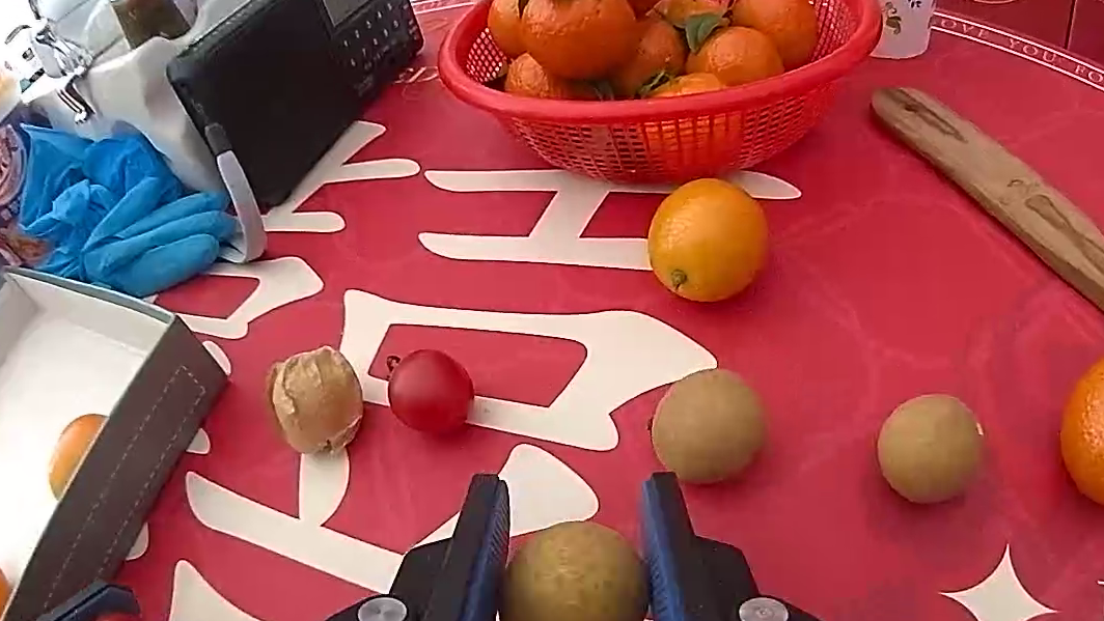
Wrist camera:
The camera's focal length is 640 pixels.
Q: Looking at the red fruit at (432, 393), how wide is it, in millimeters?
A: about 23 mm
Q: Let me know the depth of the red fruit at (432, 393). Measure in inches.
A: about 6.4 in
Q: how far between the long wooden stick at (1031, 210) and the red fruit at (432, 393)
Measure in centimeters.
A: about 19.6 cm
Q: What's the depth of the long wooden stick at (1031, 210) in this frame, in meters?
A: about 0.169 m
